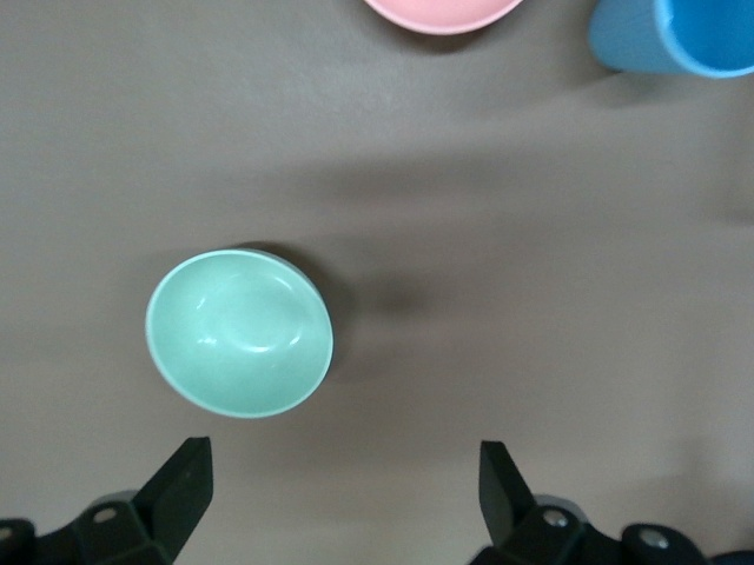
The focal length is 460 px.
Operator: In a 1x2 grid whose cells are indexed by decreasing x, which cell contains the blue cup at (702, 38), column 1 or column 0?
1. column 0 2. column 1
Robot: 1. column 0
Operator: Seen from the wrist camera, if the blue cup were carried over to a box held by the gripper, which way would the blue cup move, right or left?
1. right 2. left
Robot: 2. left
